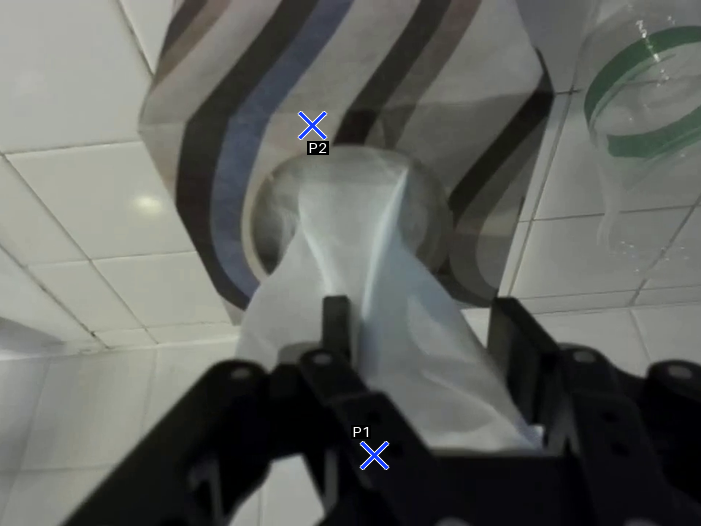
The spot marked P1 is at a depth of 86 millimetres.
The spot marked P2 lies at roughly 150 millimetres from the camera.
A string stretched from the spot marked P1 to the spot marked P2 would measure 96 millimetres.
